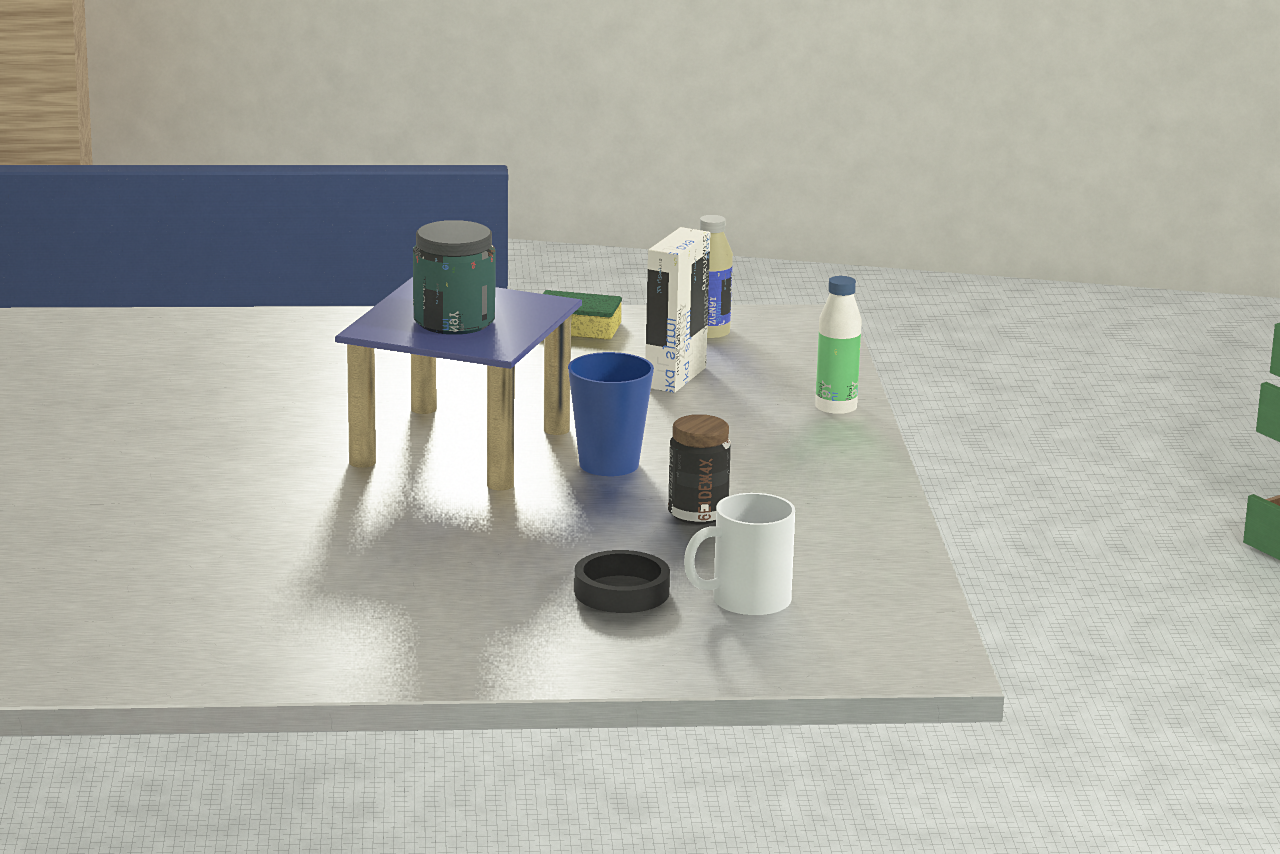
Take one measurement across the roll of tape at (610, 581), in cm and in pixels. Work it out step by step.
Actual size ≈ 9.2 cm
Edges: (574, 581), (669, 581)
Size in pixels = 669 − 574 = 95 px
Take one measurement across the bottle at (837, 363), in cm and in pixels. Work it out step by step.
Actual size ≈ 15.7 cm
Edges: (835, 412), (842, 276)
Size in pixels = √((842 − 835)² + (412 − 276)²) = 136 px
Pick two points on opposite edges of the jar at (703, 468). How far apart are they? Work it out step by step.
Actual size ≈ 6.1 cm
Edges: (669, 468), (729, 469)
Size in pixels = √((729 − 669)² + (469 − 468)²) = 60 px
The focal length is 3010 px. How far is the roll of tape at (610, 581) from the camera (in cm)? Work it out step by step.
Distance = focal length × actual size ÷ size in pixels = 3010 × 9.2 ÷ 95 = 291.5 cm
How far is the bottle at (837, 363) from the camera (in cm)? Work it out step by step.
Distance = focal length × actual size ÷ size in pixels = 3010 × 15.7 ÷ 136 = 347.5 cm
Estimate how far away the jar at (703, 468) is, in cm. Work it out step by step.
Distance = focal length × actual size ÷ size in pixels = 3010 × 6.1 ÷ 60 = 306.0 cm
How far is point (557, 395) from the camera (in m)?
3.294
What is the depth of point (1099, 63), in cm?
549.9
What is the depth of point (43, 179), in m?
4.757
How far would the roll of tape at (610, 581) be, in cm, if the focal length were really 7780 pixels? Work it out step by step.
Distance = focal length × actual size ÷ size in pixels = 7780 × 9.2 ÷ 95 = 753.4 cm
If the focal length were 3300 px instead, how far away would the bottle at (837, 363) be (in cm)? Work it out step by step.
Distance = focal length × actual size ÷ size in pixels = 3300 × 15.7 ÷ 136 = 381.0 cm
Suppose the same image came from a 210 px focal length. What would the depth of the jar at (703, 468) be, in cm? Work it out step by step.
Distance = focal length × actual size ÷ size in pixels = 210 × 6.1 ÷ 60 = 21.4 cm
